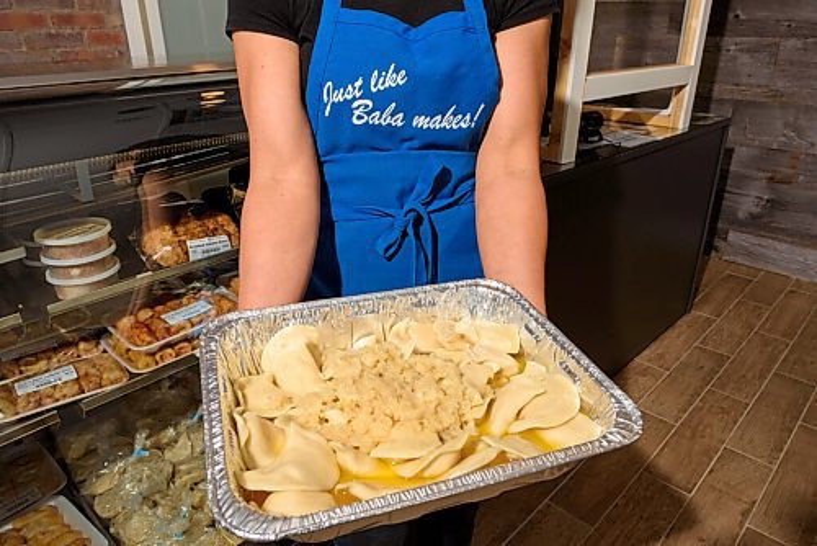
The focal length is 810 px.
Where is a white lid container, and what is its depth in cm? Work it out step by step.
Location: (72, 231)
Edge pixels: (35, 237), (110, 226)
Size in the image = √((110 - 35)² + (237 - 226)²) = 76 px
Physical size ≈ 11.7 cm
Depth = focal length · physical size / size in the image = 810 · 11.7 / 76 = 124.7 cm
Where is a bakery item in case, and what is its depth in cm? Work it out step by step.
Location: (170, 319)
Edge pixels: (116, 337), (232, 298)
Size in the image = √((232 - 116)² + (337 - 298)²) = 122 px
Physical size ≈ 20.9 cm
Depth = focal length · physical size / size in the image = 810 · 20.9 / 122 = 138.8 cm
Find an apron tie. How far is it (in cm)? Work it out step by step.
Location: (419, 223)
Edge pixels: (415, 283), (438, 161)
Size in the image = √((438 - 415)² + (283 - 161)²) = 124 px
Physical size ≈ 17.0 cm
Depth = focal length · physical size / size in the image = 810 · 17.0 / 124 = 111.0 cm
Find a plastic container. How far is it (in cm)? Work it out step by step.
Location: (74, 237)
Edge pixels: (35, 241), (110, 231)
Size in the image = √((110 - 35)² + (241 - 231)²) = 76 px
Physical size ≈ 11.5 cm
Depth = focal length · physical size / size in the image = 810 · 11.5 / 76 = 122.6 cm
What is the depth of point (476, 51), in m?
1.048
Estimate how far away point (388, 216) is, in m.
1.102
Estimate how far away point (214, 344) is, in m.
0.947
